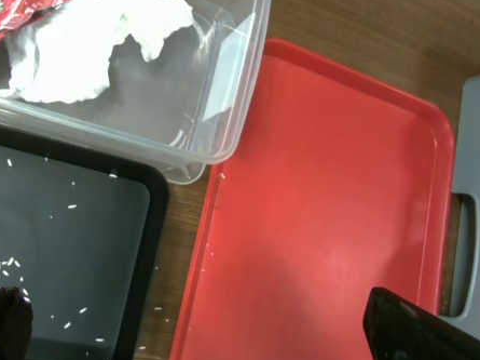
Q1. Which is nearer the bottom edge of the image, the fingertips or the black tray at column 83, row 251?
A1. the fingertips

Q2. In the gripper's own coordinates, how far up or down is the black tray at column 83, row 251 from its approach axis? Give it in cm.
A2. 11.5 cm down

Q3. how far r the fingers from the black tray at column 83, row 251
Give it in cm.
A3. around 23.1 cm

